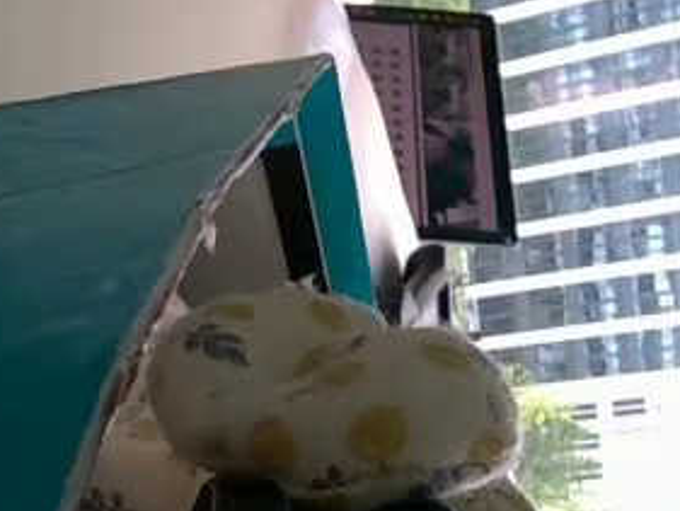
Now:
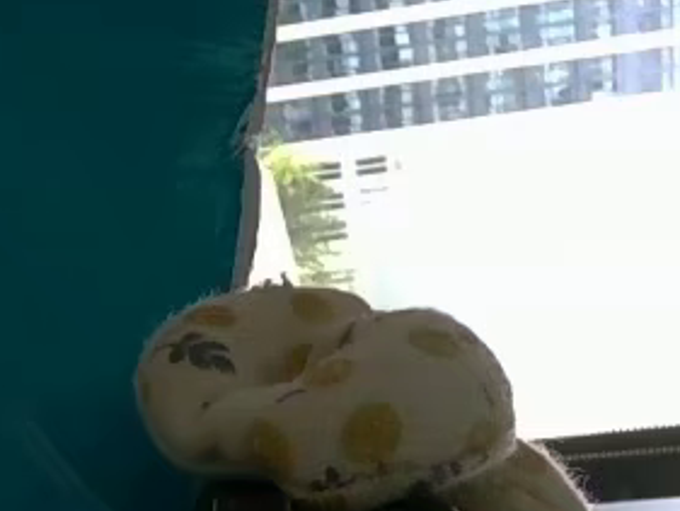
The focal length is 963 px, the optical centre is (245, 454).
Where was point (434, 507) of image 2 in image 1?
on the gripper
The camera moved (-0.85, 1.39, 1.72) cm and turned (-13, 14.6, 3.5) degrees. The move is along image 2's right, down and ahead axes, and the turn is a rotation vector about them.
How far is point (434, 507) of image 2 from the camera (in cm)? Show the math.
Match in image 1: it moves with the camera, so can't triangulate
Estimated depth ≈ 8.4 cm
